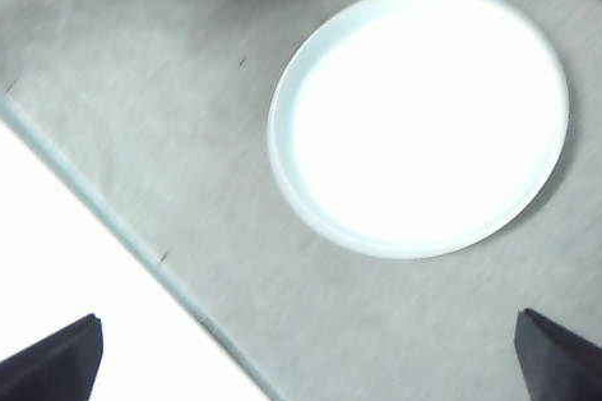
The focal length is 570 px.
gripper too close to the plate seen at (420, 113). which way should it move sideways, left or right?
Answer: Left
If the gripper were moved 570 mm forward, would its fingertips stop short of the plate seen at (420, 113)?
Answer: No
